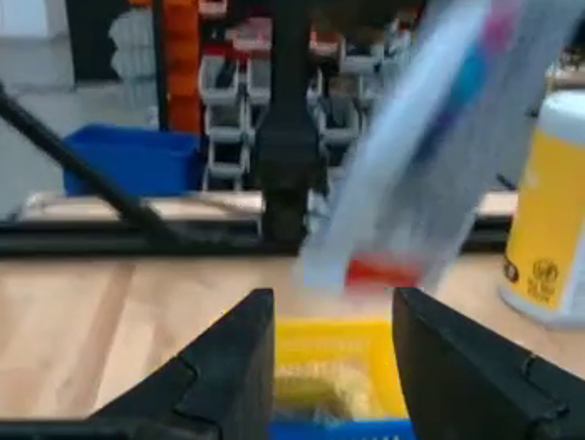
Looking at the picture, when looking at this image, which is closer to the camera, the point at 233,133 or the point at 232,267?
the point at 232,267

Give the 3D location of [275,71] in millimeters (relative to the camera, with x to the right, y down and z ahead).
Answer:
(-18, -152, 553)

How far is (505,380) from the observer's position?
0.067m

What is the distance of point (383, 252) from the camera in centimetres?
12.4

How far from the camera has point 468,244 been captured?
670 millimetres

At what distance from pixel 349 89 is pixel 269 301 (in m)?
2.223

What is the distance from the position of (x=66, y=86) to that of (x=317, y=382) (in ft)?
15.430

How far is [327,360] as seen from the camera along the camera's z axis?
45.1 cm

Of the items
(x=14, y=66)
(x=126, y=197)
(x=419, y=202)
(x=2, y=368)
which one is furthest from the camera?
(x=14, y=66)

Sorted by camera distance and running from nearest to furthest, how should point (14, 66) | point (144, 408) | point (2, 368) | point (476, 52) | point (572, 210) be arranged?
1. point (144, 408)
2. point (476, 52)
3. point (2, 368)
4. point (572, 210)
5. point (14, 66)

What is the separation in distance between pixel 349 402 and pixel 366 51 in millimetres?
1917

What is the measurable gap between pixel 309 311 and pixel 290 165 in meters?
0.157

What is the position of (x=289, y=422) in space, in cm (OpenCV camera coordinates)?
(-0.2, 12.7, 34.0)

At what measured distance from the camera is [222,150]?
2418 mm

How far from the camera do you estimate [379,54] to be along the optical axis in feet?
6.967

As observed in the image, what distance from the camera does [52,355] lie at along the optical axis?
47.8cm

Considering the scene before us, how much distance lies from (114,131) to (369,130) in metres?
2.571

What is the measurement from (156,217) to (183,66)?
6.807 ft

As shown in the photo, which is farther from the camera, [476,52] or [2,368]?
[2,368]

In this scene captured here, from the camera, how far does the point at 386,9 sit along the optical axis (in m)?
0.106

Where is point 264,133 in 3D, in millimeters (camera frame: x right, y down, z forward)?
(-31, -92, 574)

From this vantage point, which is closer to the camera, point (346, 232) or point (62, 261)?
point (346, 232)

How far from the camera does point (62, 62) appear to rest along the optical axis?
4.775 meters
